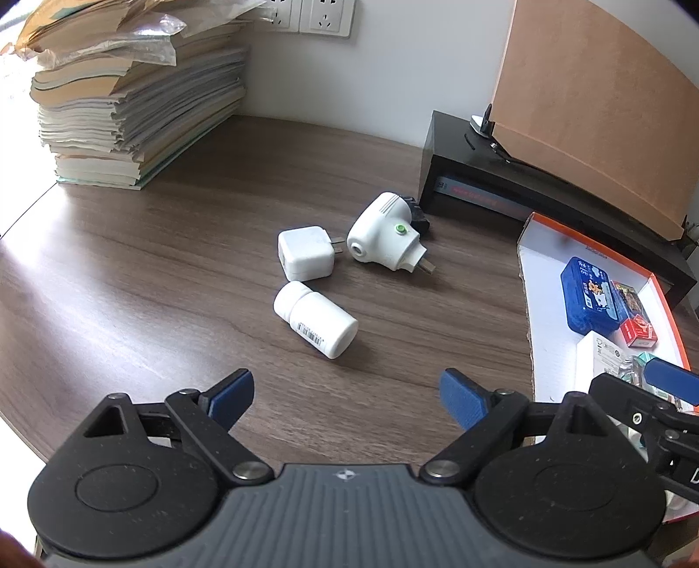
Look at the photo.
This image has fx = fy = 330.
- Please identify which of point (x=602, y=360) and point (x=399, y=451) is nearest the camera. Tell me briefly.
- That would be point (x=399, y=451).
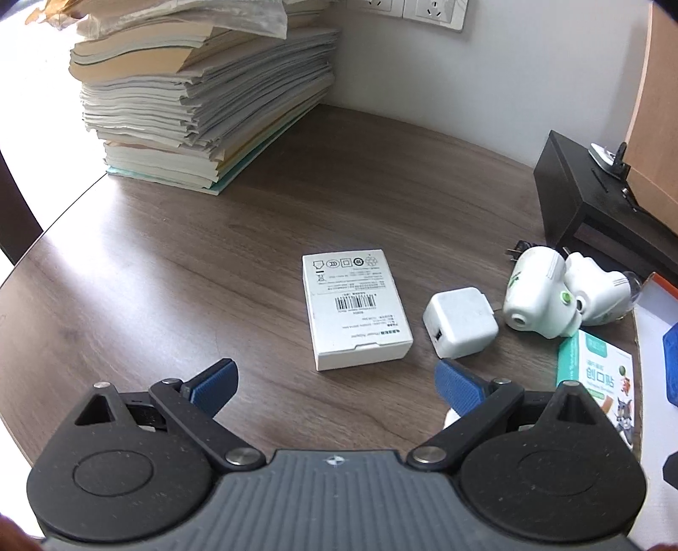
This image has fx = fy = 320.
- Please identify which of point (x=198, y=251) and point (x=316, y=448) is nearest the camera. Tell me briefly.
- That would be point (x=316, y=448).
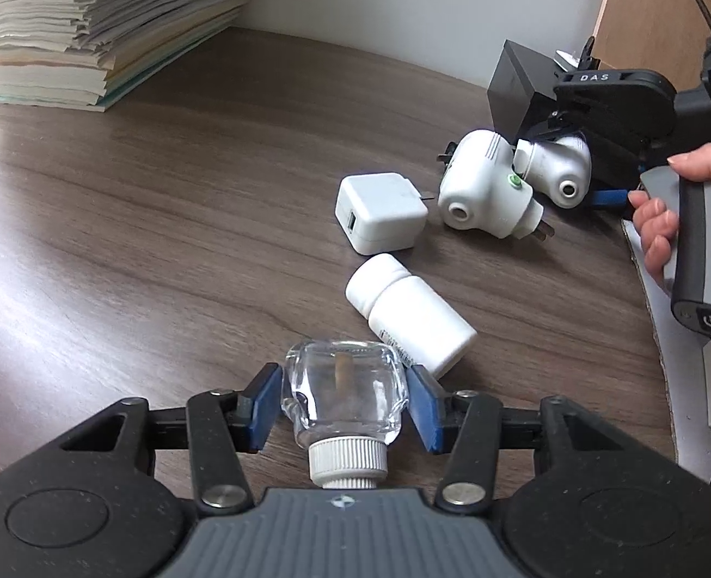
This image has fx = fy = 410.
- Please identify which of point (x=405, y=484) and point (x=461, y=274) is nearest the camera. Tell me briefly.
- That would be point (x=405, y=484).
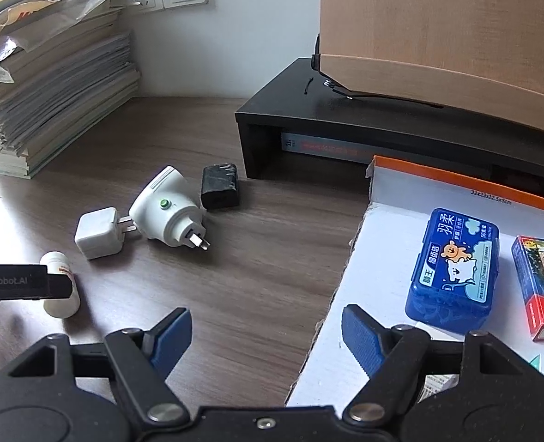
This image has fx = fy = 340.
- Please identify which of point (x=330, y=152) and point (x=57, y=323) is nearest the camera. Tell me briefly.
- That would be point (x=57, y=323).
